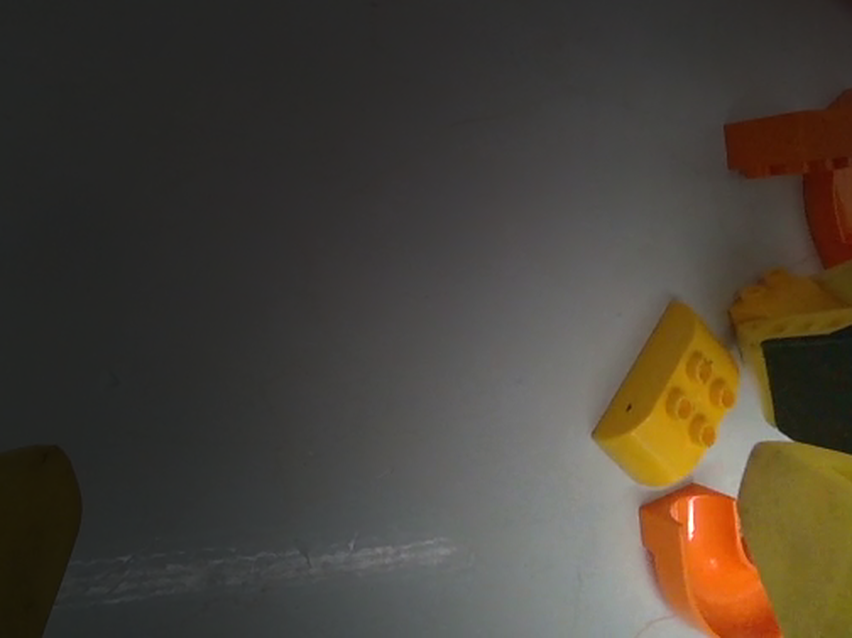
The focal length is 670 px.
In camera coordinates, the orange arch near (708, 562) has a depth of 0.246 m.
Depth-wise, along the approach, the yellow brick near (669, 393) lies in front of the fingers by 0.114 m.
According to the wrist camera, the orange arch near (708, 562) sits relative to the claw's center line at 0.146 m down.
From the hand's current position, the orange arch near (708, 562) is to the right.
